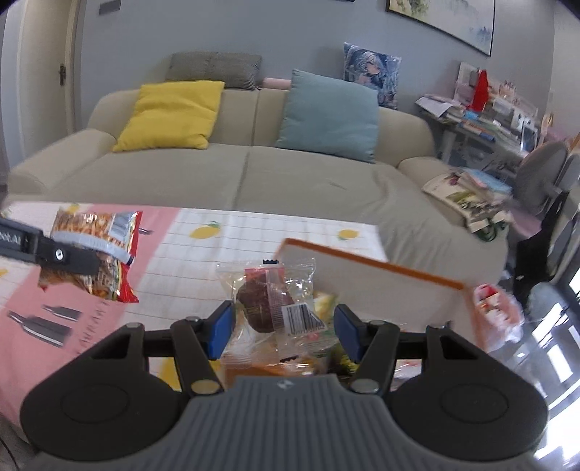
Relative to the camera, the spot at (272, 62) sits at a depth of 123.0cm.
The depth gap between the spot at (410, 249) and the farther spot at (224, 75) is 36.8cm.
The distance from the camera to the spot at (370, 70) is 116.5cm.
